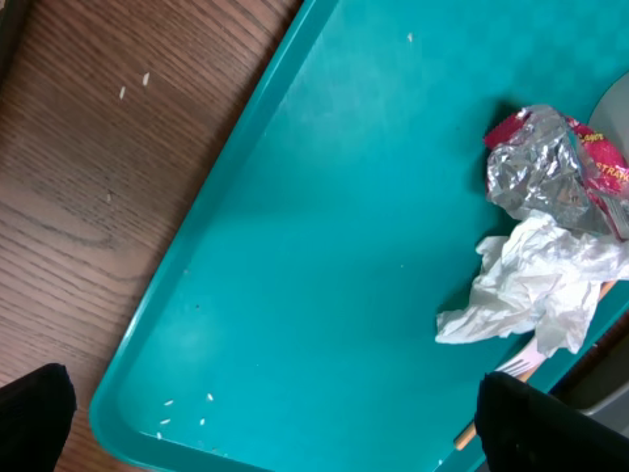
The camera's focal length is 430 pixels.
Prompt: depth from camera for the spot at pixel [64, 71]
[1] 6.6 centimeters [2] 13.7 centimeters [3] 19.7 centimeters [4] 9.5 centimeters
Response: 3

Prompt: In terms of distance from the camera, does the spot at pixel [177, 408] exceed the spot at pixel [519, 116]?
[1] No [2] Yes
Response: 2

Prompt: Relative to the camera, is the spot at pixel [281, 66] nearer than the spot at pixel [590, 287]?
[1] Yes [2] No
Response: 1

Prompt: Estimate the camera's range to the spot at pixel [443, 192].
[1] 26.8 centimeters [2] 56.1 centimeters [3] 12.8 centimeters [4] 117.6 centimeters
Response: 1

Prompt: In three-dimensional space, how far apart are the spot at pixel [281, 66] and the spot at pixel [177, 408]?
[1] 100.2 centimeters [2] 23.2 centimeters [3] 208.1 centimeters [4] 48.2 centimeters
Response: 2

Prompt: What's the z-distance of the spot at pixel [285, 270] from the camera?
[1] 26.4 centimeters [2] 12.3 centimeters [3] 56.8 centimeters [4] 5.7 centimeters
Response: 1

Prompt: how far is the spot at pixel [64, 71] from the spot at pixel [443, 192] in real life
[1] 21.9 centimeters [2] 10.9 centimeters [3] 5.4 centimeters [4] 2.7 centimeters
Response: 1

